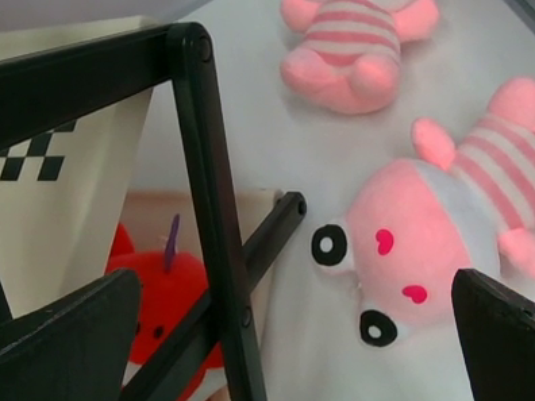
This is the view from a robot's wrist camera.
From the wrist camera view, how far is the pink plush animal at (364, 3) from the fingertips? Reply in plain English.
33.8 centimeters in a straight line.
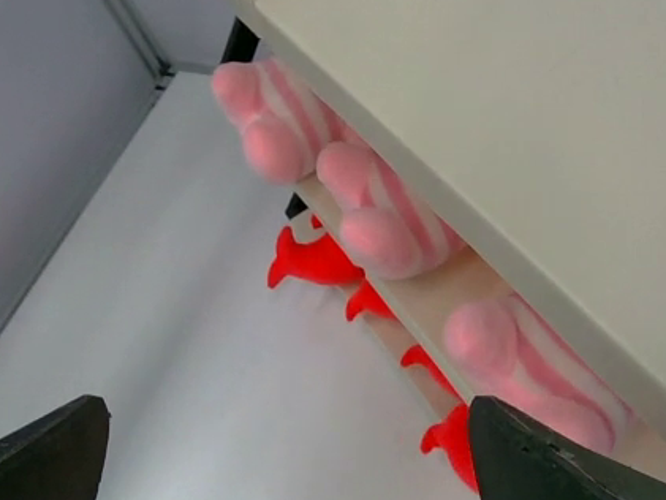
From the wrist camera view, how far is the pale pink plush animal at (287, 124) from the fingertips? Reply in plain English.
31.0 centimeters in a straight line.
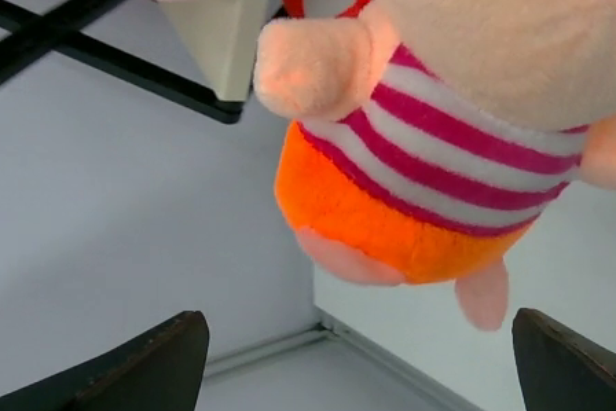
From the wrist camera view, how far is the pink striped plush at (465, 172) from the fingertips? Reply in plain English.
5.1 centimeters in a straight line.
